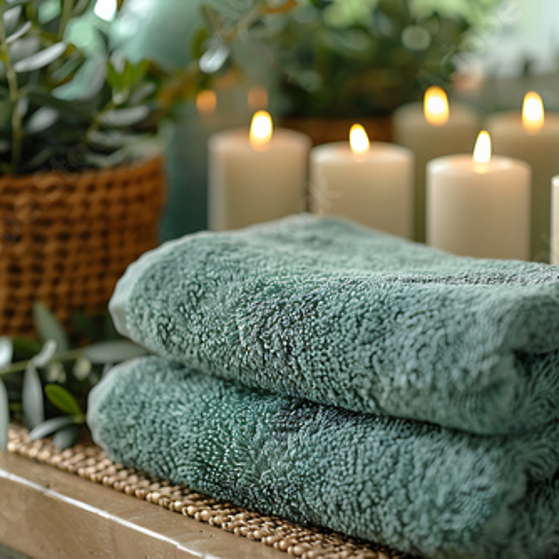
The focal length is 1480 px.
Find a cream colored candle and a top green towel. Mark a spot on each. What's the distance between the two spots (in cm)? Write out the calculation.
Cream colored candle: at (539, 154), depth ≈ 103.4 cm
Top green towel: at (402, 327), depth ≈ 72.1 cm
Offset across the image ≈ 16.6 cm
Depth offset = 103.4 - 72.1 = 31.3 cm
Distance = √(offset across the image² + depth offset²) = √(16.6² + 31.3²) = 35.4 cm
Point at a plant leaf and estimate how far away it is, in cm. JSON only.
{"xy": [0, 412], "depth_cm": 88.0}
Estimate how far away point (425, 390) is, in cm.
70.5
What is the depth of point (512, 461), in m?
0.702
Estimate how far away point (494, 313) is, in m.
0.693
